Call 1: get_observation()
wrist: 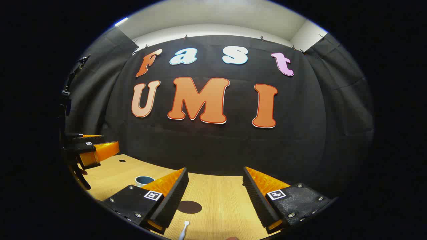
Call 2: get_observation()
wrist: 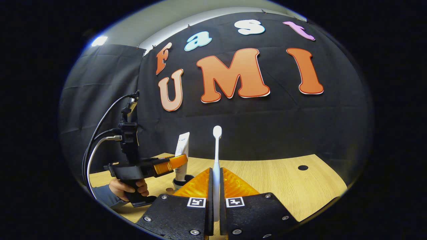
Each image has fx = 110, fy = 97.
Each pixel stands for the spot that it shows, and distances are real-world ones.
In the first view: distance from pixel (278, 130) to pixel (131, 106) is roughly 43.6 in
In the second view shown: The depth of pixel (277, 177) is 12.7 in.
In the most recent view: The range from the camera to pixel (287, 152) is 17.7 in.
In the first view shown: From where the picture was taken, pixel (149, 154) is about 25.5 in away.
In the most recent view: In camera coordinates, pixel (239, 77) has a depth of 18.9 in.
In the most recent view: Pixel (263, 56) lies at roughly 15.9 in from the camera.
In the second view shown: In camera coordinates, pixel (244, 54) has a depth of 17.5 in.
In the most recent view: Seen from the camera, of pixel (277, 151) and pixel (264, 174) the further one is pixel (277, 151).
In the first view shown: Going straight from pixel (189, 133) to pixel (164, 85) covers 16.9 in.
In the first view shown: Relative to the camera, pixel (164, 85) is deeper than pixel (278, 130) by 3.5 in.
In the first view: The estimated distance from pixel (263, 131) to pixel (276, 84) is 14.8 in.
